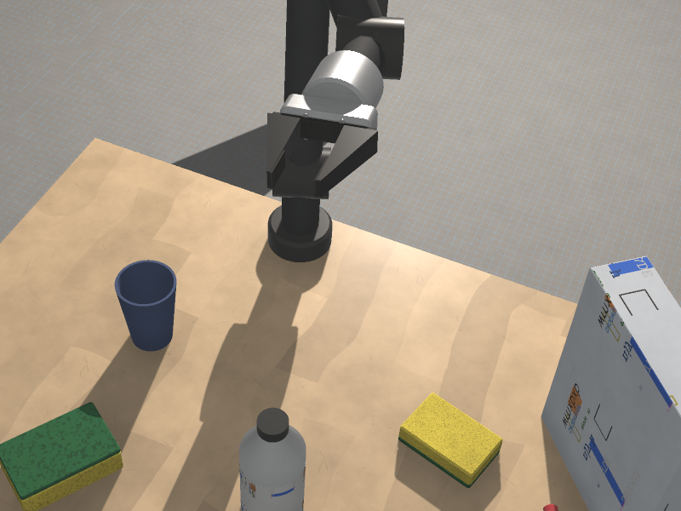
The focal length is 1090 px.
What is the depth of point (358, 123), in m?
0.970
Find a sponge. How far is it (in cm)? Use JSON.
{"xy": [450, 439], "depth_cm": 116.7}
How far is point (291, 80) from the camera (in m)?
1.219
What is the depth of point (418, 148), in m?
2.631
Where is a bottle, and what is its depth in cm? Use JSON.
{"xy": [272, 465], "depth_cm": 102.3}
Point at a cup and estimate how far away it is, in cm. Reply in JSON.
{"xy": [147, 289], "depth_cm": 125.3}
